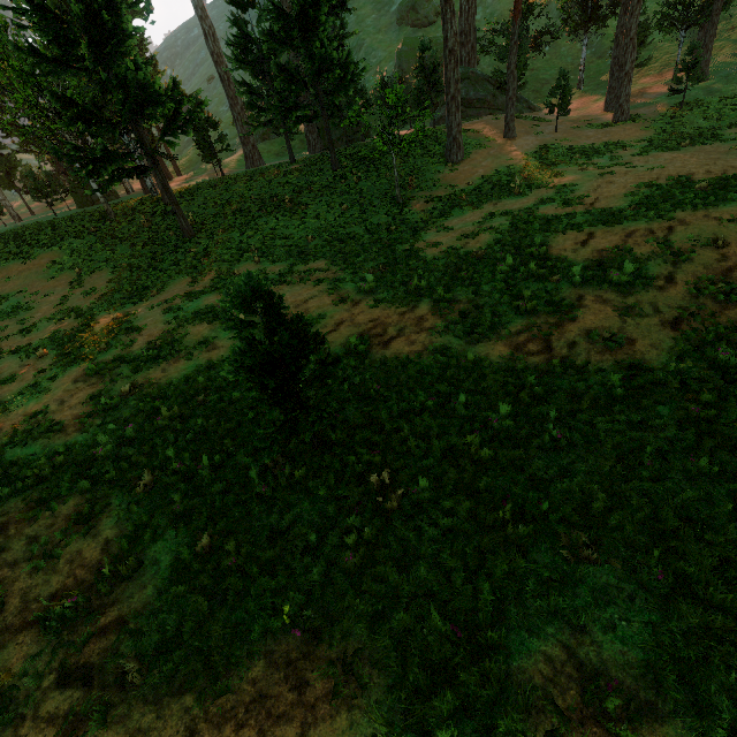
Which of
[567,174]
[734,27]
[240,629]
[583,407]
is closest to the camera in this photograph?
[240,629]

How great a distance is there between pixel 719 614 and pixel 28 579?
9.72 meters

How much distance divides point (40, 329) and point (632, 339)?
888 inches

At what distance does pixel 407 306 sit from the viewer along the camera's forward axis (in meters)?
11.4

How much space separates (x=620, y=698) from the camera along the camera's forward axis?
11.7ft

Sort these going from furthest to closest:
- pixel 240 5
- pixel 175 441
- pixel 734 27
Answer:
pixel 734 27, pixel 240 5, pixel 175 441

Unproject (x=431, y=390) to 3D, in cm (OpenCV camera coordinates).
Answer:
(135, 48, 793)

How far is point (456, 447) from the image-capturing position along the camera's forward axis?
256 inches

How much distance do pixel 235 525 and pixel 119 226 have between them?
25515mm

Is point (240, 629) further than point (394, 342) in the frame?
No

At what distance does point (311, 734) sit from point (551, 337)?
327 inches

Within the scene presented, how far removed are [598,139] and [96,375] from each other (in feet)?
103

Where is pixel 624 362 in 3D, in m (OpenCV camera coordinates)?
(5.26, -0.13, 7.57)

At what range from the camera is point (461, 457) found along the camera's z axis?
6398 mm

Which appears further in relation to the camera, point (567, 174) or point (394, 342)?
point (567, 174)

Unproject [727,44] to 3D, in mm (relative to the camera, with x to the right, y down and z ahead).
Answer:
(31424, -28397, 32281)

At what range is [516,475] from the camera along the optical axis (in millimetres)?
5781

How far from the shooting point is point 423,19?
160 feet

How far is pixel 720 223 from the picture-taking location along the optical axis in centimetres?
1091

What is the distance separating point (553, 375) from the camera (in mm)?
7594

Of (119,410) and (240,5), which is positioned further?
(240,5)

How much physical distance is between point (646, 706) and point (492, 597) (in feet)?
5.07

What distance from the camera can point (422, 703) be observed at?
12.4ft
